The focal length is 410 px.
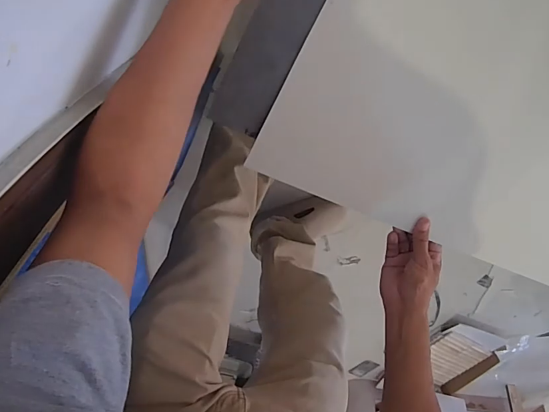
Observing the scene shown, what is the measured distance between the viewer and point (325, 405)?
530 mm

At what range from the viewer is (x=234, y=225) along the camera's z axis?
58.3 centimetres

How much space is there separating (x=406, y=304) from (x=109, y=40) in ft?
1.43

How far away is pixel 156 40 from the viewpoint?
29.7 centimetres

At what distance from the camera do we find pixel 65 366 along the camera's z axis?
0.17 metres

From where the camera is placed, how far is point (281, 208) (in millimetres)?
1021

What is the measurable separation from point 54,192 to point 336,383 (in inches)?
18.90

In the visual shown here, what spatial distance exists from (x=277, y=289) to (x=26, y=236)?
0.57 meters

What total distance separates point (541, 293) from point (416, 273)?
3.801ft

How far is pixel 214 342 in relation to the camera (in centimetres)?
48.4

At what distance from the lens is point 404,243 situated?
1.724 ft

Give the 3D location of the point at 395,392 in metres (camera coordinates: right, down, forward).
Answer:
(0.139, 0.223, 0.432)

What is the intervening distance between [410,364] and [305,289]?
1.118 ft

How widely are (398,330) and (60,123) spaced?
42.7 cm

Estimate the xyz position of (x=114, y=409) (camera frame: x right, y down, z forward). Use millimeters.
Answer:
(-81, 107, 180)

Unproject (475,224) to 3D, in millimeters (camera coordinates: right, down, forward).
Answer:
(261, 31, 489)

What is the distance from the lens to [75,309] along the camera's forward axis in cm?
19.6

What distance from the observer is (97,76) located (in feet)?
1.06
